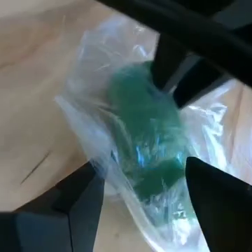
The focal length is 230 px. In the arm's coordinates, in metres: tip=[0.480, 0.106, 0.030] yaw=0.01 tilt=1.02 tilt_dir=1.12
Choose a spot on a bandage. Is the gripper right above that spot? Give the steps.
Bandage: at (147, 140)
Going straight down, the gripper lands at: (121, 176)
Gap right in the image ≈ 0.009 m
Gap up in the image ≈ 0.021 m
Image right, in the arm's axes = (cos(yaw), sin(yaw)) = (cos(0.01), sin(0.01)) = (1.000, 0.010)
Image up, in the arm's axes = (-sin(yaw), cos(yaw)) = (-0.010, 1.000)
Move = gap right * image right + gap up * image up = 0.009 * (1.000, 0.010) + 0.021 * (-0.010, 1.000) = (0.009, 0.021) m
Target = tip + move = (0.480, 0.106) + (0.009, 0.021) = (0.489, 0.127) m
Distance to move = sqrt(0.009^2 + 0.021^2) = 0.023 m
Lined up (within 0.02 m)? 0.023 >= 0.02, so no
